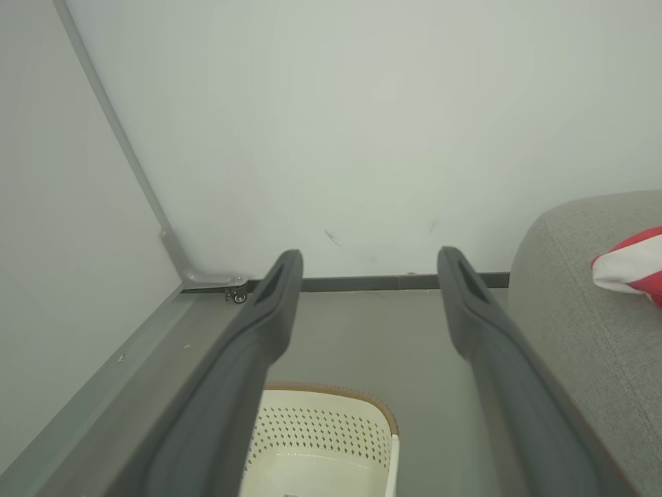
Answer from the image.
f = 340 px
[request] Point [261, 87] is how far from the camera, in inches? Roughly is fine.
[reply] Roughly 30 in
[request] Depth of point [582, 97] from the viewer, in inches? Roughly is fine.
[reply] Roughly 24 in
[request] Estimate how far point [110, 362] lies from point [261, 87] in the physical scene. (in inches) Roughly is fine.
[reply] Roughly 29 in
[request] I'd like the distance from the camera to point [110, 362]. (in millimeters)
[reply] Roughly 843 mm
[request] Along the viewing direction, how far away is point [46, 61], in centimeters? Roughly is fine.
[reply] Roughly 75 cm
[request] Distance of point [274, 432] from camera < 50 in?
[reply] Yes
